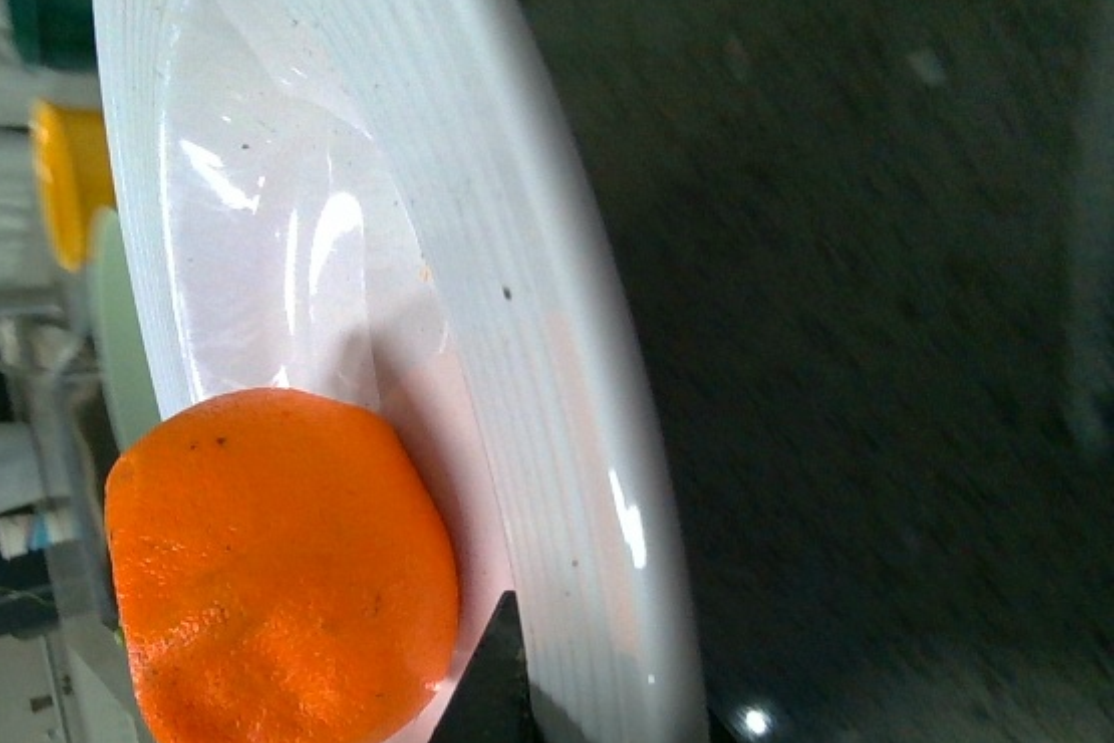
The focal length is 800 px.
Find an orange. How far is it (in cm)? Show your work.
Position in the image: (282, 557)
Opposite edges: (121, 616), (450, 548)
Span in pixels = √((450 − 121)² + (616 − 548)²) = 336 px
True span ≈ 5.8 cm
Depth = focal length × true span ÷ span in pixels = 800 × 5.8 ÷ 336 = 13.8 cm
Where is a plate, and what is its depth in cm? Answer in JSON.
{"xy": [362, 223], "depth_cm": 15.4}
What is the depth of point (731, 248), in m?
0.15
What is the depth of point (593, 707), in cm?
6.7
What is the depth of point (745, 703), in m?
0.17
